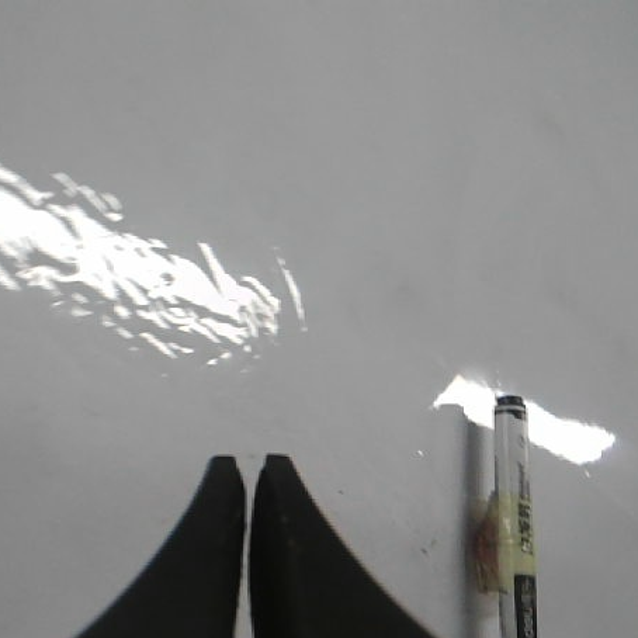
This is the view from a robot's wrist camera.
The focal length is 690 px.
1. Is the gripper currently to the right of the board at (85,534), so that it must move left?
yes
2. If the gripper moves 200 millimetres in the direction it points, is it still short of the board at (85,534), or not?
no
